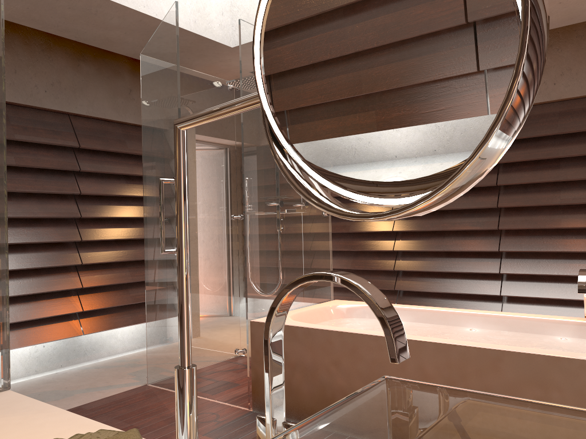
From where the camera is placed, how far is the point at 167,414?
9.15 feet

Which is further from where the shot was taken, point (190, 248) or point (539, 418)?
point (190, 248)

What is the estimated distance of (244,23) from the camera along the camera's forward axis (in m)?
2.89

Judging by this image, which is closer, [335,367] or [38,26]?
[335,367]

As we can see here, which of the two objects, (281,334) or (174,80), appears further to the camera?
(174,80)

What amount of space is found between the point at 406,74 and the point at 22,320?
4059mm

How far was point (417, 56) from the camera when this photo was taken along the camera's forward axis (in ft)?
0.90

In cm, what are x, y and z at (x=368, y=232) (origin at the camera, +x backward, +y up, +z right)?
(-520, -13, 77)

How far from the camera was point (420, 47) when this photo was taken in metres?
0.27

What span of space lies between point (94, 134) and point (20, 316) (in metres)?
1.57

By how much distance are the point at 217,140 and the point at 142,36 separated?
965mm

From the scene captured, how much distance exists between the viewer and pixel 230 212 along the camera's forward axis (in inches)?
159

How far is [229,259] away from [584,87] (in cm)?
313

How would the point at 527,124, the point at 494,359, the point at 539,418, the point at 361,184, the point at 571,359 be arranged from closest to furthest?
the point at 361,184
the point at 539,418
the point at 571,359
the point at 494,359
the point at 527,124

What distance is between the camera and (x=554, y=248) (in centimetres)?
409

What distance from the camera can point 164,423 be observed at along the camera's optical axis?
2.66 meters

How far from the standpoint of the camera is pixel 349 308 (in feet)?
10.9

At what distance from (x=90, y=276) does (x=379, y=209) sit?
2725mm

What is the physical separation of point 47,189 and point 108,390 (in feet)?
5.32

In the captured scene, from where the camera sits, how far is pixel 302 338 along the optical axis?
261 centimetres

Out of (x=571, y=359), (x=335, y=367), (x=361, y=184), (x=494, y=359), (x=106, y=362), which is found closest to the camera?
(x=361, y=184)

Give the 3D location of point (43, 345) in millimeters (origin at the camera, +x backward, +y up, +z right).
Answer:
(-3990, -992, -1960)

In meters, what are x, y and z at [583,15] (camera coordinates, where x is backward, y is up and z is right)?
(-3.68, 1.49, 2.11)
